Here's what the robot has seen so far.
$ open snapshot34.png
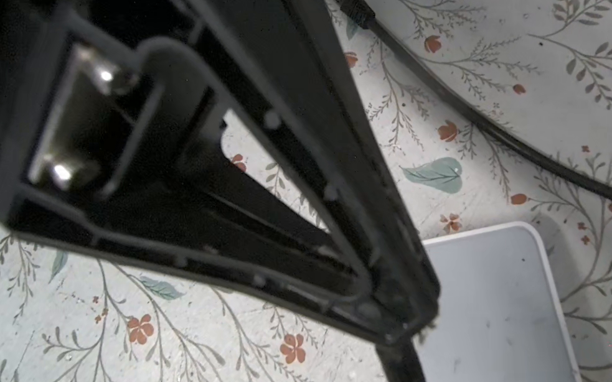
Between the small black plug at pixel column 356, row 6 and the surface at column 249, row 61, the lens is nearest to the surface at column 249, row 61.
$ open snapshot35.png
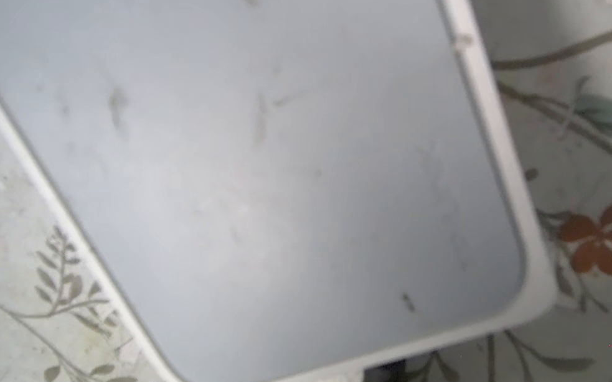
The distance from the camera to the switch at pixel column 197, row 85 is 0.064 metres.
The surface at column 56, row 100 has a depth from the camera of 0.072 metres.
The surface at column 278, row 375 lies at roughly 0.075 metres from the camera.
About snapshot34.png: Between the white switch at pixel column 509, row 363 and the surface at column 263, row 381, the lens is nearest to the white switch at pixel column 509, row 363.
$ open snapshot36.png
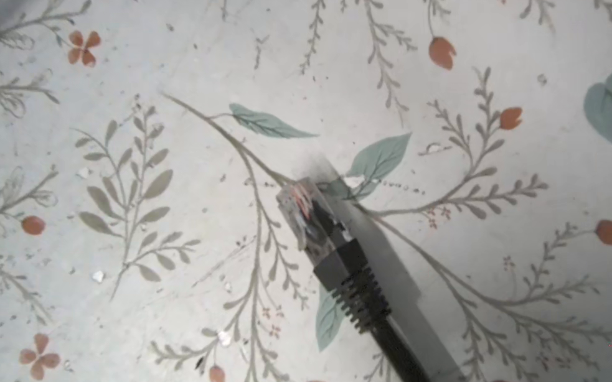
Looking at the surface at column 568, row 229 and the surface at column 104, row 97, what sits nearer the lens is the surface at column 568, row 229.
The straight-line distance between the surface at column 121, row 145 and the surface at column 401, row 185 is 0.090 metres.
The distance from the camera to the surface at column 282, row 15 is 0.135 metres.
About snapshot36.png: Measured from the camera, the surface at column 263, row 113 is 0.136 metres away.
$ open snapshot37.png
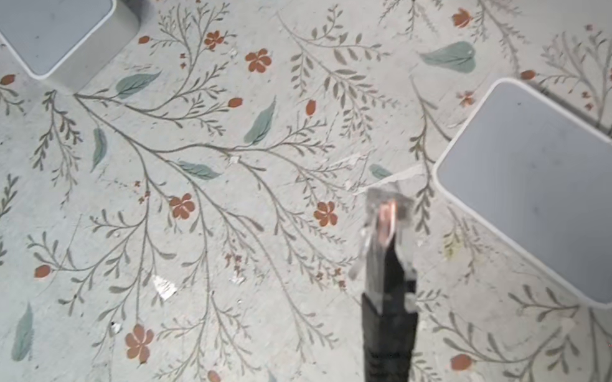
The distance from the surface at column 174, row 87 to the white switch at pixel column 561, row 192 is 0.239 metres.
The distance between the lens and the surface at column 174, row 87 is 0.290 metres.
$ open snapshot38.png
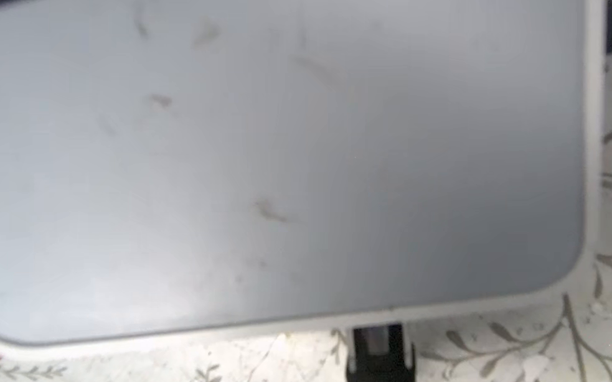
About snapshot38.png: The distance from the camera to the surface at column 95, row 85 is 0.064 metres.
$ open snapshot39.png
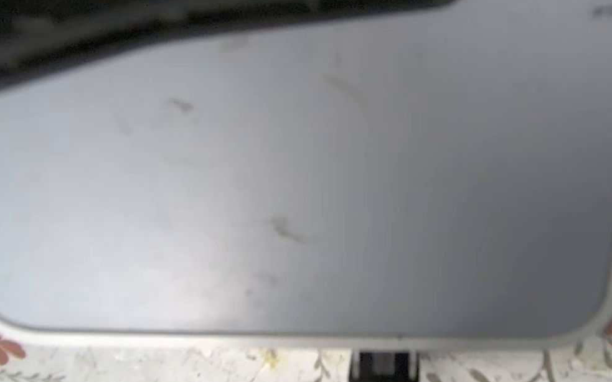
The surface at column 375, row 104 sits 0.060 metres from the camera.
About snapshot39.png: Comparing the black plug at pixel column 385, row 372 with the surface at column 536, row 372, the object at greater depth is the surface at column 536, row 372.
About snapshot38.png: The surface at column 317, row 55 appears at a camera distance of 0.059 metres.
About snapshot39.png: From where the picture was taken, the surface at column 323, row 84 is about 0.061 metres away.
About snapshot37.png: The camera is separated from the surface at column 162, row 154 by 0.282 metres.
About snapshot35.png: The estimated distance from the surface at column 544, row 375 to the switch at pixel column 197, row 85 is 0.089 metres.
